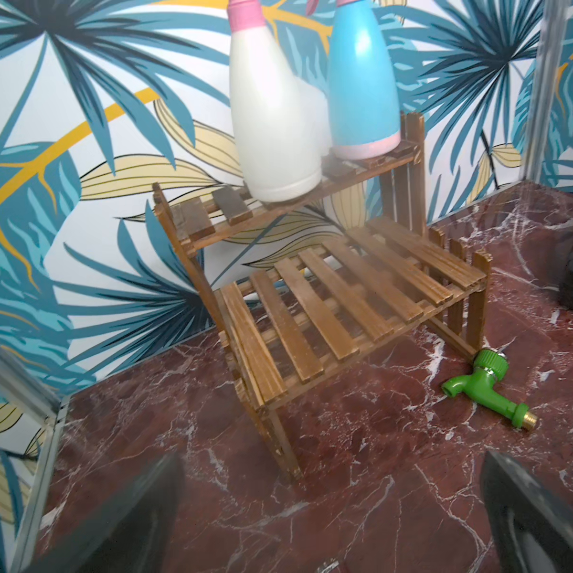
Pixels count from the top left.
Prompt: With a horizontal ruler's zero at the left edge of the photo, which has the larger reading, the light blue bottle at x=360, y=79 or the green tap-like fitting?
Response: The green tap-like fitting

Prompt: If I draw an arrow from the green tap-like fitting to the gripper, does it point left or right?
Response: Left

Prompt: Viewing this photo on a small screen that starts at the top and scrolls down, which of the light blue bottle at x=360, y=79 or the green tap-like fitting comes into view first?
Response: The light blue bottle

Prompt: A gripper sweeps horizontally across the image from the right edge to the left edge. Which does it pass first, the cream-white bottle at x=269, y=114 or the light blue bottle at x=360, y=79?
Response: The light blue bottle

